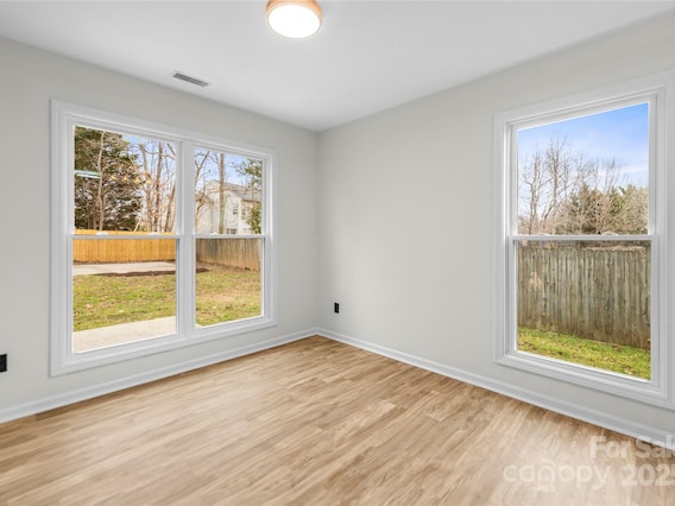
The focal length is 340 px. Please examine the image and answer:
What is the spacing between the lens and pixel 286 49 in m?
2.50

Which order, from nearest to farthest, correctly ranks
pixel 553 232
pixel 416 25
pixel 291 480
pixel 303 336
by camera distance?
pixel 291 480
pixel 416 25
pixel 553 232
pixel 303 336

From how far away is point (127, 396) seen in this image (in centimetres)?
269

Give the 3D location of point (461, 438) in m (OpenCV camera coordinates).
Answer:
(0.80, 1.19, 2.17)

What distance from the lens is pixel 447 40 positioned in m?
2.38

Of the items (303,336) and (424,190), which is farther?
(303,336)

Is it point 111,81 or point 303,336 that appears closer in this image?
point 111,81

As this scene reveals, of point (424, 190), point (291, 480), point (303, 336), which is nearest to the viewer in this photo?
point (291, 480)

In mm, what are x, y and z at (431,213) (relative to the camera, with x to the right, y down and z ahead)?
(922, -391, 3291)

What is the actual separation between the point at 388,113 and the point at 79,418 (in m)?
3.81

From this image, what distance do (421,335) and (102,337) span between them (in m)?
2.90

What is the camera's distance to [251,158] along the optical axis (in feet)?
12.7

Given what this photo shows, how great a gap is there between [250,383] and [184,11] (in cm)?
280

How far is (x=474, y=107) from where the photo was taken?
2.97 m

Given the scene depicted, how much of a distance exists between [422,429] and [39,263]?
299 cm

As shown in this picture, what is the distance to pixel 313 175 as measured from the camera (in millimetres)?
4417

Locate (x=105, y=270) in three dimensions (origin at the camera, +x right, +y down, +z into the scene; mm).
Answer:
(-1983, 145, 2828)

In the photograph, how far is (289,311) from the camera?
4.17 metres

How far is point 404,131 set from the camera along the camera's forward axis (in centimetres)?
349

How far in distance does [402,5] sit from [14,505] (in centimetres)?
335

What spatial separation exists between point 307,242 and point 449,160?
6.66ft

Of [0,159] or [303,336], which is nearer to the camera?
[0,159]

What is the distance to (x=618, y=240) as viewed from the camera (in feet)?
7.73
